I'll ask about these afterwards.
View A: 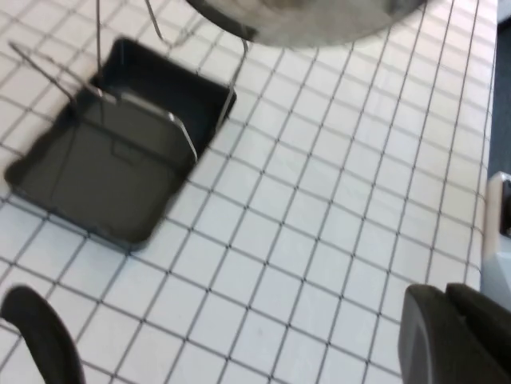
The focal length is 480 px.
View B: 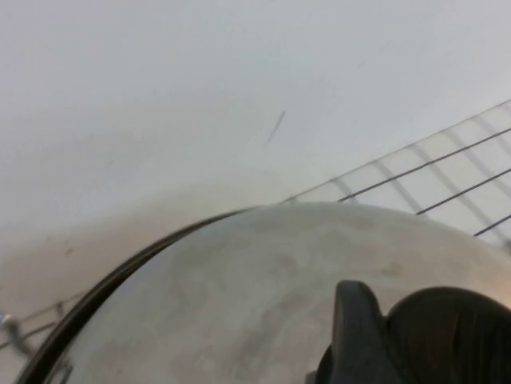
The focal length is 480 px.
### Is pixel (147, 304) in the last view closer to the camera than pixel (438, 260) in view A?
yes

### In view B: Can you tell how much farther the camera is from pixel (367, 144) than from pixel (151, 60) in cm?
18.3 centimeters

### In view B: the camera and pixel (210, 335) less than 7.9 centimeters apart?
no

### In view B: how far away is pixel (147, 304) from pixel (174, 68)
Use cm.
12.7 centimeters

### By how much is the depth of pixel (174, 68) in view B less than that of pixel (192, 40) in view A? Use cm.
30.6 centimeters

